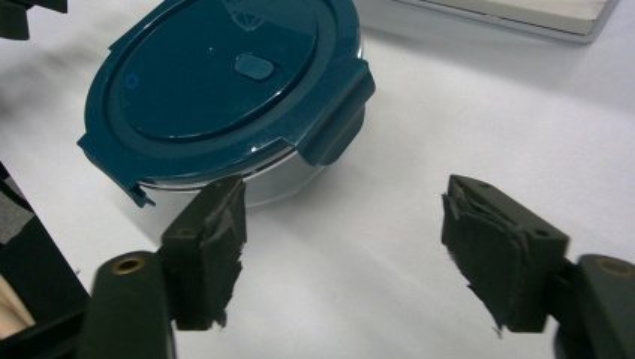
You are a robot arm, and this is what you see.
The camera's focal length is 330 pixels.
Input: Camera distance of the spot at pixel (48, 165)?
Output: About 0.258 metres.
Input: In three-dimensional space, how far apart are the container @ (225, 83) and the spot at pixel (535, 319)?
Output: About 0.141 metres.
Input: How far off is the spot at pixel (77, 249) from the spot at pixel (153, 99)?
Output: About 0.126 metres.
